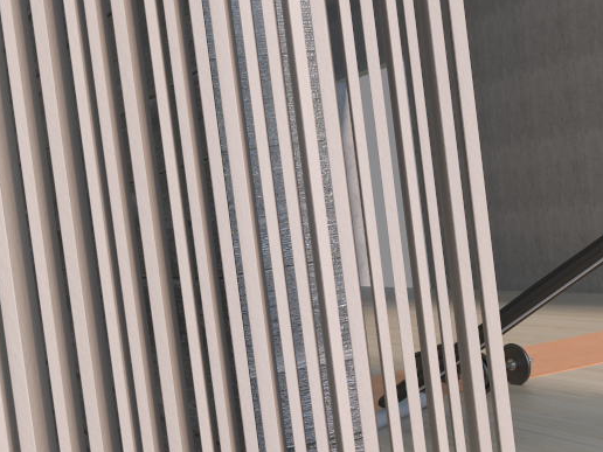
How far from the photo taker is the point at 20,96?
3.29ft

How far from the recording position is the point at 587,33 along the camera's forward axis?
7.14 m

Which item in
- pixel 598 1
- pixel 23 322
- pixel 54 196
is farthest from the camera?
pixel 598 1

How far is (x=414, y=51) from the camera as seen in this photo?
47.1 inches

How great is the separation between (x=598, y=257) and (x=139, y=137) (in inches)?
99.5

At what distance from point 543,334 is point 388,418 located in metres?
4.66

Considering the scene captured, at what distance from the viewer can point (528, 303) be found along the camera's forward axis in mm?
3381

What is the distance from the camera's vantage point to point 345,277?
1150mm

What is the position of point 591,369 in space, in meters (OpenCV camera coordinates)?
(1.23, 0.61, 4.49)

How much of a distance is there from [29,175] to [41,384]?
0.21 m

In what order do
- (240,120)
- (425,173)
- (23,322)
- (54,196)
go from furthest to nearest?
1. (54,196)
2. (425,173)
3. (240,120)
4. (23,322)

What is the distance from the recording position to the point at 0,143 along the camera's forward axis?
101cm

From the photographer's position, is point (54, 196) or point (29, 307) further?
point (54, 196)

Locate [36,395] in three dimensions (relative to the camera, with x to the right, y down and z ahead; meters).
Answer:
(-0.26, 0.17, 1.01)

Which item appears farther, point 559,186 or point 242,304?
point 559,186

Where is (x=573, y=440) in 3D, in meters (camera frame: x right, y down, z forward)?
(0.85, 0.68, 3.31)

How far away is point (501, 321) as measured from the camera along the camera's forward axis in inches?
135

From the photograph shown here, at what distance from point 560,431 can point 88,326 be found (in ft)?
8.89

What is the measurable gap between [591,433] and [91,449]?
2.65 m

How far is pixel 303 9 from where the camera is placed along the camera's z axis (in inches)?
67.2

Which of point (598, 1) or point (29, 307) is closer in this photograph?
point (29, 307)

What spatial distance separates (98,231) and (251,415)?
10.0 inches

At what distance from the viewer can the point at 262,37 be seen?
1.67 metres
